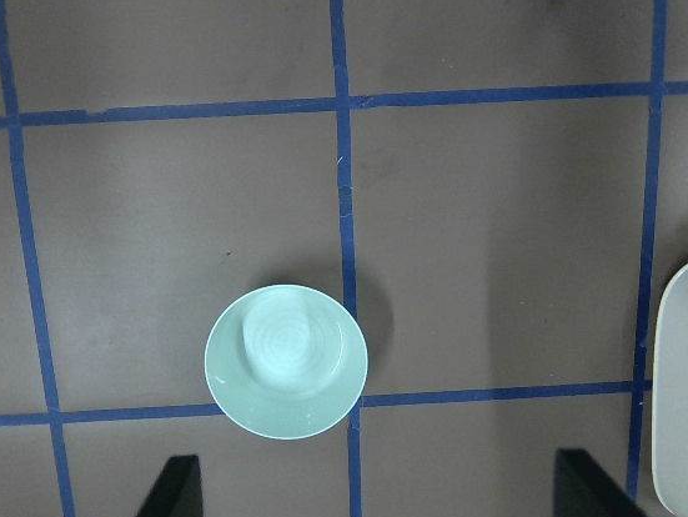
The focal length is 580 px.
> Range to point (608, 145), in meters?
0.445 m.
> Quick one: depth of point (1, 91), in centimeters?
41.9 cm.
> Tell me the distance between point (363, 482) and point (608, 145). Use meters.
0.334 m.
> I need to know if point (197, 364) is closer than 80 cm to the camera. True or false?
True.
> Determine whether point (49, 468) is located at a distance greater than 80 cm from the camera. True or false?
False.
